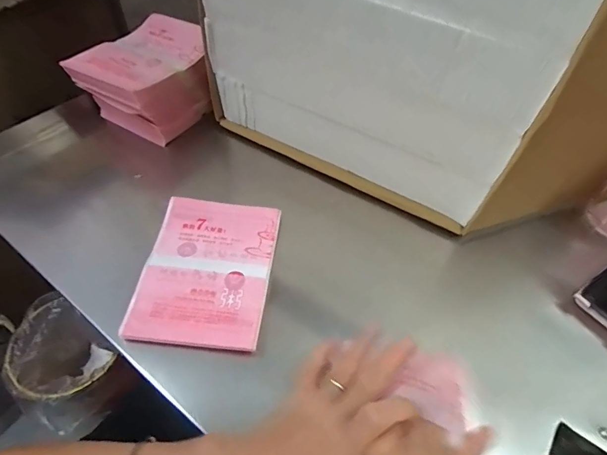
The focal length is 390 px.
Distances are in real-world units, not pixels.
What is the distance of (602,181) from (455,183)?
0.16 metres

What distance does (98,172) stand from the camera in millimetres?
598

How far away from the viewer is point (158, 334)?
1.158 feet

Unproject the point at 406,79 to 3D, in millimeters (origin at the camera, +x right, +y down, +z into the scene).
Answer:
(111, -160, 421)

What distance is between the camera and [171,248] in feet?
1.34

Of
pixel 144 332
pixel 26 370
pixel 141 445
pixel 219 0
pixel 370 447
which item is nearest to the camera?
pixel 370 447

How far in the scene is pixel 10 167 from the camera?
51.7 centimetres

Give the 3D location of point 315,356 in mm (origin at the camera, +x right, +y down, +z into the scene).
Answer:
(10, 108, 326)

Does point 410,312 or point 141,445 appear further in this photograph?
point 410,312

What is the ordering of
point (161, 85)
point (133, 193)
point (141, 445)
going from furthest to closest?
point (133, 193), point (161, 85), point (141, 445)

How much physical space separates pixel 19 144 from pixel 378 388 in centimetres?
51.8

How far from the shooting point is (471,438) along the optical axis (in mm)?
296

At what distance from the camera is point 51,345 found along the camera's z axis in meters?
0.81

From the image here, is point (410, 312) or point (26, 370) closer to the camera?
point (410, 312)

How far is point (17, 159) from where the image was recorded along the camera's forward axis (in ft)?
1.67

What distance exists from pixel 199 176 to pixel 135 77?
161 mm

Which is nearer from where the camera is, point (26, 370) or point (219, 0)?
point (219, 0)

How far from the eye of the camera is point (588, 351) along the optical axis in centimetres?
40.1

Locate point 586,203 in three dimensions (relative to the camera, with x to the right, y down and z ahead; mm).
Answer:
(346, -30, 478)

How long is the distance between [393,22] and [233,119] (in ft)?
0.81

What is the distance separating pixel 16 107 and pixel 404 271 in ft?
2.07

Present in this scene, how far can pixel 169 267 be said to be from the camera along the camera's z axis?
38.8cm

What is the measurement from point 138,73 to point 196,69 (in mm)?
70
